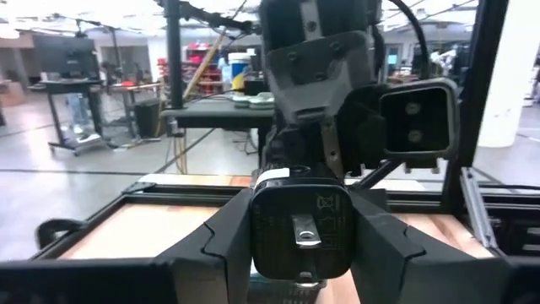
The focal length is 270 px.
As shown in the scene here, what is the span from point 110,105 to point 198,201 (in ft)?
13.42

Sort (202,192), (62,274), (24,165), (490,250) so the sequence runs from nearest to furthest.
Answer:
(62,274) → (490,250) → (202,192) → (24,165)

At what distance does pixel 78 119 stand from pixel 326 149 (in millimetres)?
4336

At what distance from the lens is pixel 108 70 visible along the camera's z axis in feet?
12.87

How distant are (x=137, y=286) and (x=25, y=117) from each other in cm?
575.0

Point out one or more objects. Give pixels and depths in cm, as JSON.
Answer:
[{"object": "black charger block", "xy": [301, 224], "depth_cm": 8.3}]

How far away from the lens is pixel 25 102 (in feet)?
13.87

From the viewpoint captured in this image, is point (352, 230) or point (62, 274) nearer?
point (62, 274)

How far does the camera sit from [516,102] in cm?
307.6

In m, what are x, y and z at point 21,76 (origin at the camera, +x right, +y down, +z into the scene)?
(-3.826, -1.190, 4.124)

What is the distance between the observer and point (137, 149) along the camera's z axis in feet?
12.13

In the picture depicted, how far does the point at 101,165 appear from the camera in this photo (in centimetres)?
312.6

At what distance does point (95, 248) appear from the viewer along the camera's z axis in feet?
1.58

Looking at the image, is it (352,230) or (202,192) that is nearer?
(352,230)

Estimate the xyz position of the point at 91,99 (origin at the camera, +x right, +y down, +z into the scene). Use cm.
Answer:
(-240.3, -73.4, 359.6)

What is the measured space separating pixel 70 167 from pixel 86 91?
3.576ft

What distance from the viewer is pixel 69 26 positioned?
3.84m

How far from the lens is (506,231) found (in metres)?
0.57
